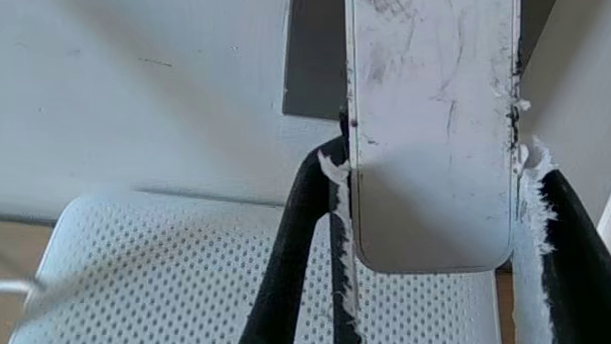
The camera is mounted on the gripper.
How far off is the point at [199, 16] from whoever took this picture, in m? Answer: about 0.247m
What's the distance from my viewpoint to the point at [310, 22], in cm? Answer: about 23.7cm
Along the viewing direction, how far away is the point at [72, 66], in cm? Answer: about 26.9cm
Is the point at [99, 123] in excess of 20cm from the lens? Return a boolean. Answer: true
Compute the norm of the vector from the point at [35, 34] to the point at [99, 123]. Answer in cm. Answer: about 4.7cm
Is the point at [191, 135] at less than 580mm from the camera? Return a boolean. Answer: true
